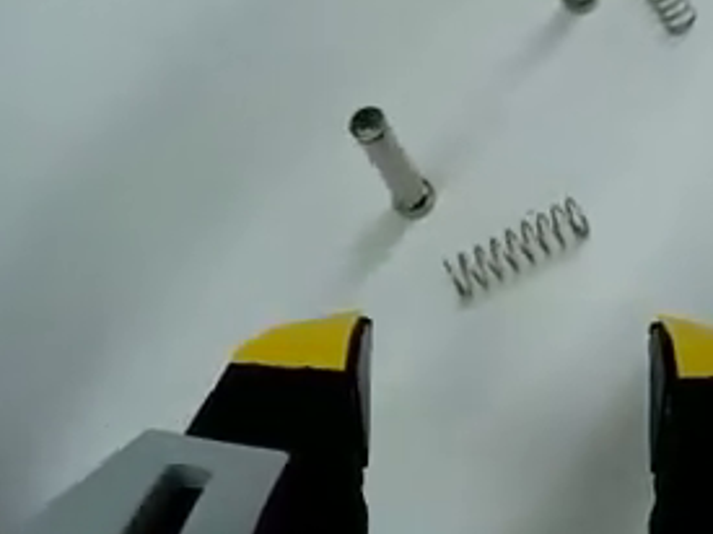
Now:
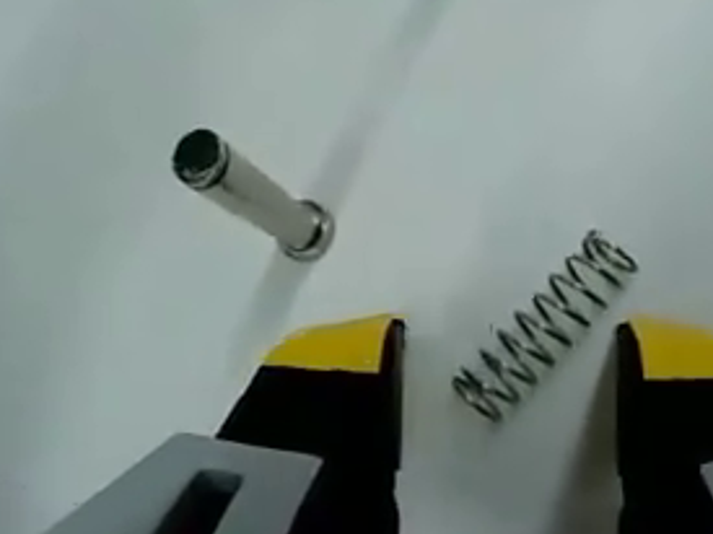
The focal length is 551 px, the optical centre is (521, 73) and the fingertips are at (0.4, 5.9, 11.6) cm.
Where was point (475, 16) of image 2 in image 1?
[566, 71]
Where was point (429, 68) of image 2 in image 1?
[524, 102]
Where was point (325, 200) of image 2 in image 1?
[432, 180]
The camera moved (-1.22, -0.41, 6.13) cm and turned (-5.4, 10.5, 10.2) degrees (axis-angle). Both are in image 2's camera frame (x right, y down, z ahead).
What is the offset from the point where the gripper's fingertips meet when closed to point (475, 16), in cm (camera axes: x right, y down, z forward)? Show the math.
In image 1: (566, 71)
Lens distortion: small
Corrected for the turn = (566, 71) rotated by (5.4, -10.5, -10.2) degrees = (459, 20)
Parallax in x = 459 - 475 = -16 px
Pixels from centre = 459 - 521 = -62 px
Depth = (focal length * move right - pixels from centre * move ahead) / parallax = (551 * (-1.22) - (-62) * 6.13) / (-16) = (-672.22 - (-380.06)) / (-16) = -292.16 / (-16) = 18.3 cm
Right of the camera = (x - centre x) * depth / focal length = (475 - 521) * 18.3 / 551 = -1.5 cm
Down from the camera = (y - centre y) * depth / focal length = (16 - 73) * 18.3 / 551 = -1.9 cm
Offset = (right, down, depth) - fingertips = (-1.5, -1.9, 18.3) - (0.4, 5.9, 11.6) = (-1.9, -7.8, 6.7) cm
Would the fingertips close on that exact spot? no
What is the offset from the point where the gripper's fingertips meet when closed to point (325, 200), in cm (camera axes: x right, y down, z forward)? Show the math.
In image 1: (432, 180)
Lens distortion: too large to triangulate
Depth ≈ 14.5 cm
Right of the camera ≈ -5.5 cm
Down from the camera ≈ 3.6 cm
Offset = (right, down, depth) - fingertips = (-5.5, 3.6, 14.5) - (0.4, 5.9, 11.6) = (-5.9, -2.3, 2.9) cm
Would the fingertips close on that exact spot? no
